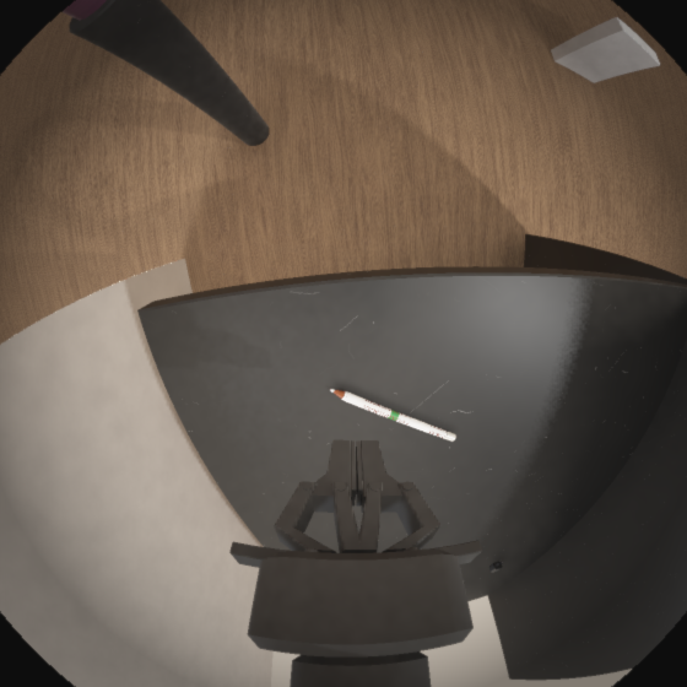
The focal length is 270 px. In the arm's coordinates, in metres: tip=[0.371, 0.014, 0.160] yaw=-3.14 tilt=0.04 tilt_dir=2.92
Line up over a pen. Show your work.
Pen: pixel (393, 415)
Spot straight below the gripper: (349, 378)
Offset right in the image ~ 0.038 m
Offset up in the image ~ -0.033 m
Image right, in the arm's axes = (cos(yaw), sin(yaw)) = (cos(-3.14), sin(-3.14)) = (-1.000, -0.002)
Image up, in the arm's axes = (-sin(yaw), cos(yaw)) = (0.002, -1.000)
Move = offset right * image right + offset up * image up = 0.038 * (-1.000, -0.002) + (-0.033) * (0.002, -1.000) = (-0.038, 0.033) m
Goal = tip + move = (0.371, 0.014) + (-0.038, 0.033) = (0.333, 0.047) m
Distance to move = sqrt((-0.038)**2 + 0.033**2) = 0.050 m
Lined up to begin with (within 0.02 m)? 0.050 >= 0.02, so no
